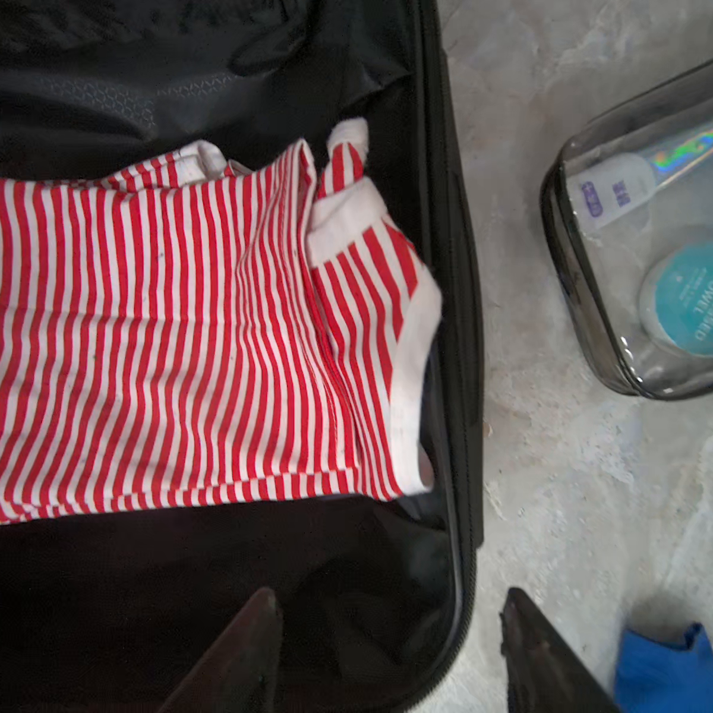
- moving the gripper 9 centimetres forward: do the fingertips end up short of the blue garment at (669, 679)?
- no
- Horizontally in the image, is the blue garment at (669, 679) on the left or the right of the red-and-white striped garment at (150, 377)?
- right
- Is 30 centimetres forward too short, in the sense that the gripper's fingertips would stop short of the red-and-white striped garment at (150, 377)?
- no
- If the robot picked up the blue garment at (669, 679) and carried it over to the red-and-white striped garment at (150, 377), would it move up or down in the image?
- up
